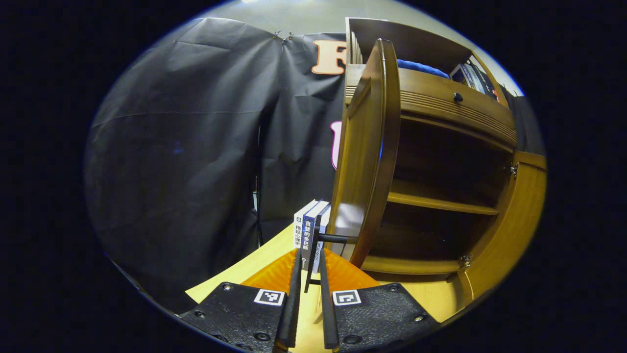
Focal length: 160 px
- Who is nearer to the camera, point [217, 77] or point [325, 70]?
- point [217, 77]
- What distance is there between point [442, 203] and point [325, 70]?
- 82.9 cm
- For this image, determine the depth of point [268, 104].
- 61.6 cm
